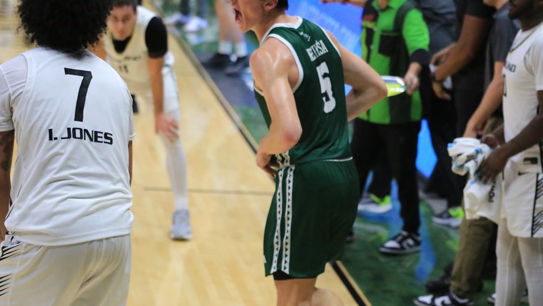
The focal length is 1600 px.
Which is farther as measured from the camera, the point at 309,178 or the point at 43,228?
the point at 309,178

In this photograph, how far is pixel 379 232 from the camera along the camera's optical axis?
37.1 feet

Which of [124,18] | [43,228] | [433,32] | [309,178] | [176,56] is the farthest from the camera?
[176,56]

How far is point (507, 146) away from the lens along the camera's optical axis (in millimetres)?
7309

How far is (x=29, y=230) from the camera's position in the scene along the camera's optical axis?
185 inches

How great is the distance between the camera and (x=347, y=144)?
6237 millimetres

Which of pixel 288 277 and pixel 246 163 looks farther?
pixel 246 163

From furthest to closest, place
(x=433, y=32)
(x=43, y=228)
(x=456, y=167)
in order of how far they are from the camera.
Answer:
(x=433, y=32) → (x=456, y=167) → (x=43, y=228)

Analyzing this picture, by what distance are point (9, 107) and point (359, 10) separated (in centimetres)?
991

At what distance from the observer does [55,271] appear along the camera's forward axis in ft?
15.5

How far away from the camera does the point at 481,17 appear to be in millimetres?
9168

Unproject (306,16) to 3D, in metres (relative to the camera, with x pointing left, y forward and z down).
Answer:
(-0.38, 17.56, -1.50)

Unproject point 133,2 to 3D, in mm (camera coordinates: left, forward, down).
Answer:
(846, 9776, -920)

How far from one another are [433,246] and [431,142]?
825 mm

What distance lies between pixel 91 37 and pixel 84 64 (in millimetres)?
109

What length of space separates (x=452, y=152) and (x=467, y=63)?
1.83m

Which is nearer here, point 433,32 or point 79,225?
point 79,225

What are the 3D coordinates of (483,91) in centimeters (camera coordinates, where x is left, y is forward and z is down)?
(-128, 969, -37)

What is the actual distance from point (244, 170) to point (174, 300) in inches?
180

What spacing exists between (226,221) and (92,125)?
6460 millimetres

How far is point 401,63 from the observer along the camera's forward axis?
10.4 meters

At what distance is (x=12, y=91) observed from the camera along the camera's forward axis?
4677 millimetres

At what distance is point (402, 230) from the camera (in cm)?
1072
